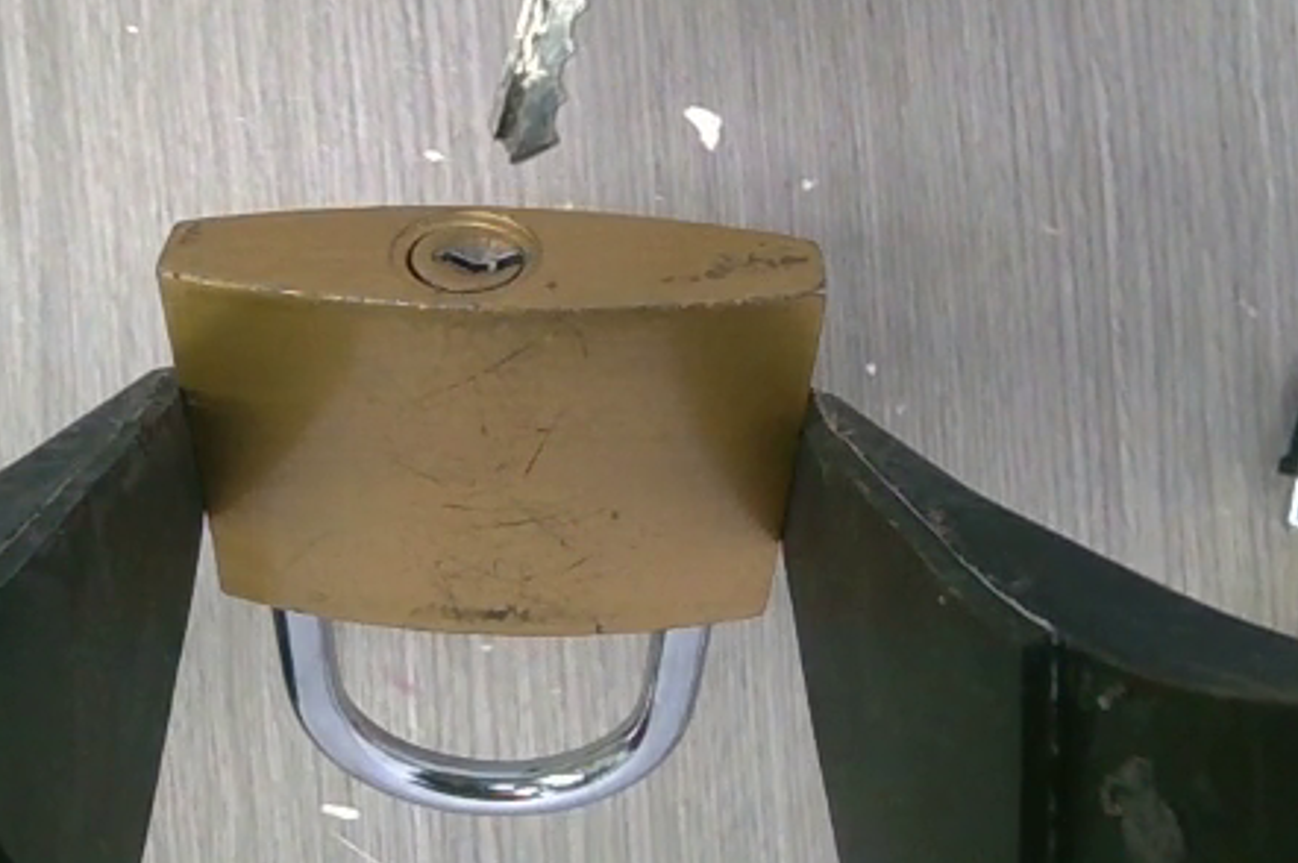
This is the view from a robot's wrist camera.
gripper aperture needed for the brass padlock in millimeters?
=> 64 millimetres
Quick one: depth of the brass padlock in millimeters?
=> 126 millimetres
